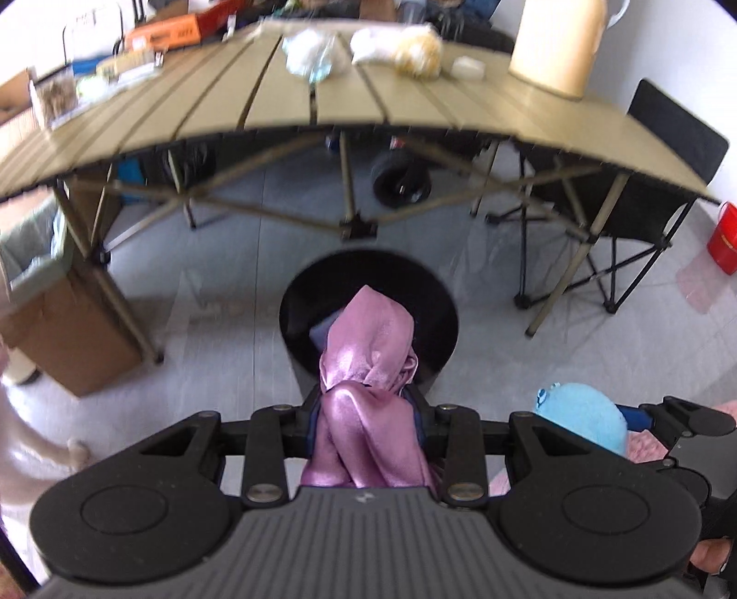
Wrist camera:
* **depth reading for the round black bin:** 19 inches.
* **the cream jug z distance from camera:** 14 inches.
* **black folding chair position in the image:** (645, 207)
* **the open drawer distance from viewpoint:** Open drawer not visible.
